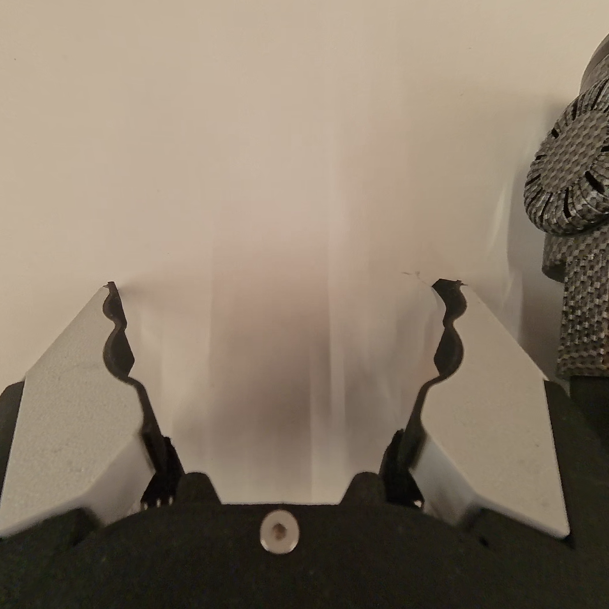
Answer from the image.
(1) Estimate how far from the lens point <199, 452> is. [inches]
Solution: 5.2 inches.
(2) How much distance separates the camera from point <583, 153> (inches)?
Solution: 4.6 inches.
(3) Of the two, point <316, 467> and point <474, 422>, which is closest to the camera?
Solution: Point <474, 422>.
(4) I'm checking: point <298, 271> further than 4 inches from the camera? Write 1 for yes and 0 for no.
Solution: 1
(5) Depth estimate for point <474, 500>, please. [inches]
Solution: 2.4 inches.
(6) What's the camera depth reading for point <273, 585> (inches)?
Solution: 1.7 inches.
